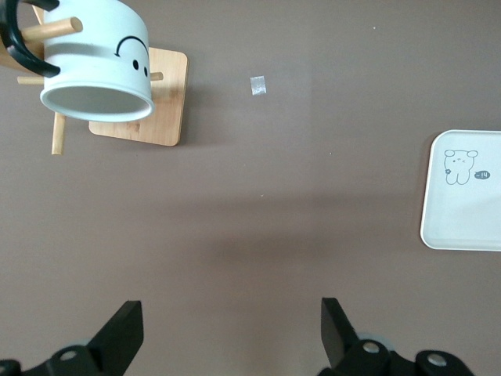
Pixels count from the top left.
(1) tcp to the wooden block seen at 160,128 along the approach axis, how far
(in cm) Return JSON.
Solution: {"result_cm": 38.0}
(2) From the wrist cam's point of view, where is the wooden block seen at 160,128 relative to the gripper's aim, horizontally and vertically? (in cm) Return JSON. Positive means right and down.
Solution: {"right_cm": -15.2, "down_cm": -13.9}
